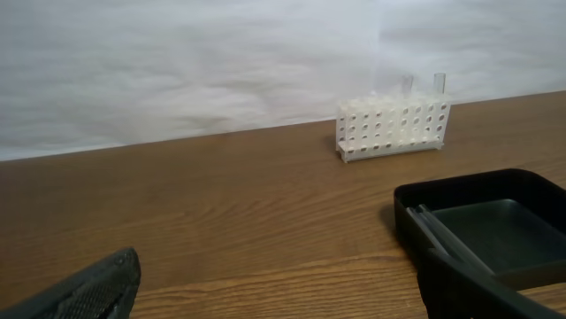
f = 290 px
Input: Is the rack at (391, 128) less than 1 metre away from the gripper tips or not? Return a boolean.
Output: true
